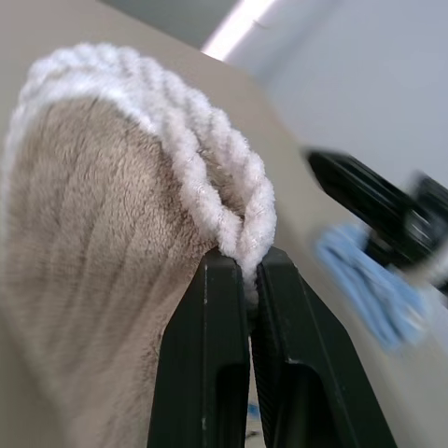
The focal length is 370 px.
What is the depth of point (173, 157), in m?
0.100
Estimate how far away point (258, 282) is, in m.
0.079
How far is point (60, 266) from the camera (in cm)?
12.3
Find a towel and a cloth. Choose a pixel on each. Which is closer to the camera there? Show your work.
Towel: at (128, 176), depth ≈ 10.4 cm
Cloth: at (393, 310), depth ≈ 41.4 cm
Compare the depths: 10.4 < 41.4
Closer to the camera: towel
